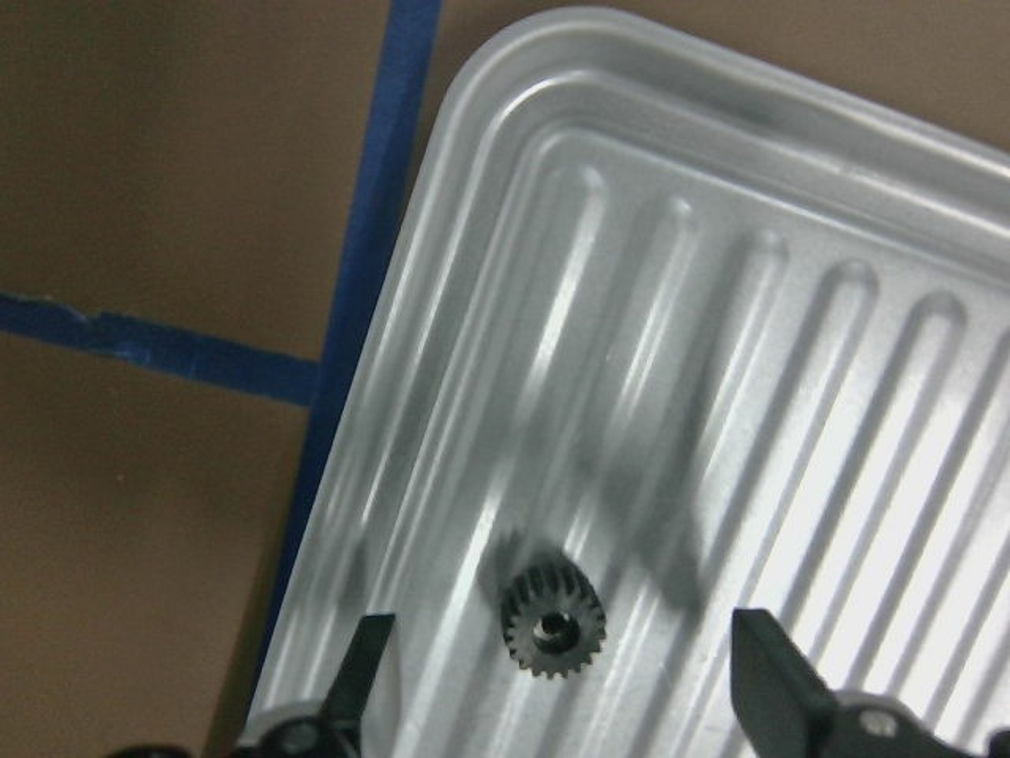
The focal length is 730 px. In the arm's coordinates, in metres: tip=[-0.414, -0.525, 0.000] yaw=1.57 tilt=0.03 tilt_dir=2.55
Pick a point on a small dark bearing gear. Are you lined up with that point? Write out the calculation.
Small dark bearing gear: at (553, 611)
Spot straight below the gripper: (561, 645)
Gap right in the picture ~ -0.002 m
Gap up in the picture ~ 0.011 m
Picture right, in the arm's axes = (cos(yaw), sin(yaw)) = (cos(1.57), sin(1.57)) = (0.001, 1.000)
Picture up, in the arm's axes = (-sin(yaw), cos(yaw)) = (-1.000, 0.001)
Move = gap right * picture right + gap up * picture up = -0.002 * (0.001, 1.000) + 0.011 * (-1.000, 0.001) = (-0.011, -0.002) m
Target = tip + move = (-0.414, -0.525) + (-0.011, -0.002) = (-0.425, -0.527) m
Length of the move = sqrt((-0.011)**2 + (-0.002)**2) = 0.011 m
Lined up (within 0.02 m)? 0.011 < 0.02, so yes
